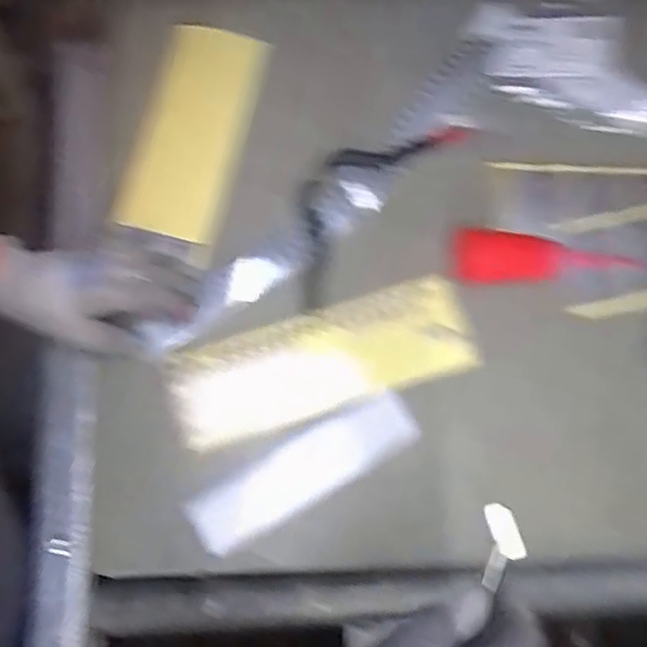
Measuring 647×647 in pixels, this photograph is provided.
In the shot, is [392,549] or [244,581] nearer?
[244,581]

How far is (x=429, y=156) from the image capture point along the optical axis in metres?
0.673

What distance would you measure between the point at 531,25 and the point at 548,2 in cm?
2.8

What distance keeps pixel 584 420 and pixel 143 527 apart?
0.387 metres

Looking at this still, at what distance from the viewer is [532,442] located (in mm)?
635

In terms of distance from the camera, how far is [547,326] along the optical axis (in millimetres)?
623

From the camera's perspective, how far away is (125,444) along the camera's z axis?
59.7cm

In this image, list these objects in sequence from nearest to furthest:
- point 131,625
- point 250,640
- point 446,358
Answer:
point 131,625, point 446,358, point 250,640

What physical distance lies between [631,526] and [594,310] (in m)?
0.190

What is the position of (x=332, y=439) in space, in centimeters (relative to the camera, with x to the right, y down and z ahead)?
(0.7, 9.9, 60.5)

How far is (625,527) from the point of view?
621 millimetres

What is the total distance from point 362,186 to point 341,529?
1.052 ft

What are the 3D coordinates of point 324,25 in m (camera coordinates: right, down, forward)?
(0.001, -0.295, 0.693)

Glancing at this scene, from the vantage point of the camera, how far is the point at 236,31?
0.685 meters

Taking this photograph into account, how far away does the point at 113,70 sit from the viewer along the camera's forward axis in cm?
67.0

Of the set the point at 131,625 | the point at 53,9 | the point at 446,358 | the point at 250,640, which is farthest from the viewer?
the point at 53,9

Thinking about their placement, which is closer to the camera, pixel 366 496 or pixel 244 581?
pixel 244 581

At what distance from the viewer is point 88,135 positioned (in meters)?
0.665

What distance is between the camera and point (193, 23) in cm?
67.7

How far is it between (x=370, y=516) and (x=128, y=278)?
1.014 ft

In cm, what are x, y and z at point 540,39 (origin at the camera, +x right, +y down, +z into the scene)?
(21.3, -28.0, 69.7)

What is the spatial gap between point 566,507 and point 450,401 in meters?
0.135

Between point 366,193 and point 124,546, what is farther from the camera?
point 366,193
